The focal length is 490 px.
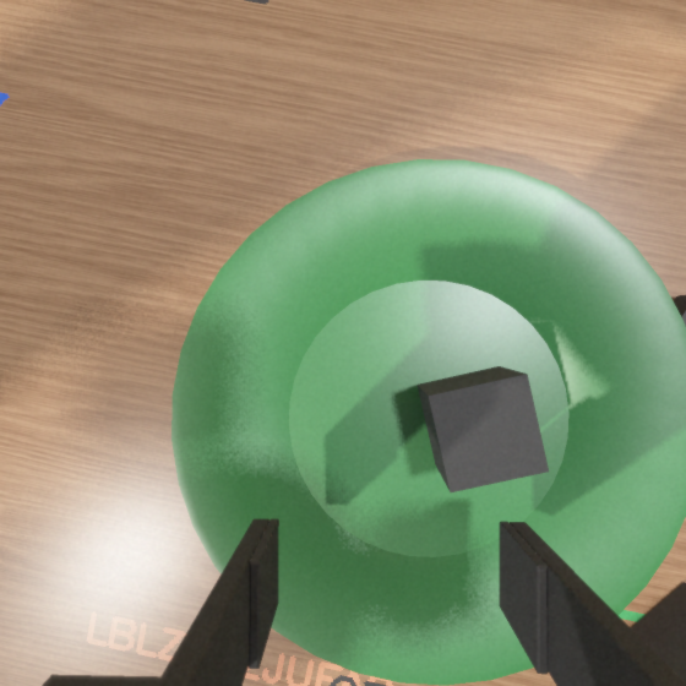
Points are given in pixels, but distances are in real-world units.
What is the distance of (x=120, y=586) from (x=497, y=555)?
132mm

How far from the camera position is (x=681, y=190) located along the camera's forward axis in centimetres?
16.2

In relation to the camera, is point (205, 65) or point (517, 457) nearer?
point (517, 457)

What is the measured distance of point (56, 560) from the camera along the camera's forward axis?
174mm

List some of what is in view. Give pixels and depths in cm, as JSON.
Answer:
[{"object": "plate", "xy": [353, 429], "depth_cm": 16.5}, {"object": "cube", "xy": [483, 428], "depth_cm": 13.6}]

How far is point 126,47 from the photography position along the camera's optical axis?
0.168m

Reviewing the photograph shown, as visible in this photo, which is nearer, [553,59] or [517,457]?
[517,457]

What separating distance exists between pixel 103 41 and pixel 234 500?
162 mm

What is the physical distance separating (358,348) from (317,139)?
0.072 meters

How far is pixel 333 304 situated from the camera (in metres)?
0.162

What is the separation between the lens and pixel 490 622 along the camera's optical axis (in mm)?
157

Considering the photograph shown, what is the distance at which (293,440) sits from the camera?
0.544ft

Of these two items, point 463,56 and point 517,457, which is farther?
point 463,56

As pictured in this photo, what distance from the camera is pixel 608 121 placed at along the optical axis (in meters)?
0.163

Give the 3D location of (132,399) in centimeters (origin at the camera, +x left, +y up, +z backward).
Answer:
(7.4, -2.0, -17.2)

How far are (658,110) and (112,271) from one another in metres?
0.192

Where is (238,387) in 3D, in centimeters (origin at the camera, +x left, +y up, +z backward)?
(3.4, -1.4, -15.9)

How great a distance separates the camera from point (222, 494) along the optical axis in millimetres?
158
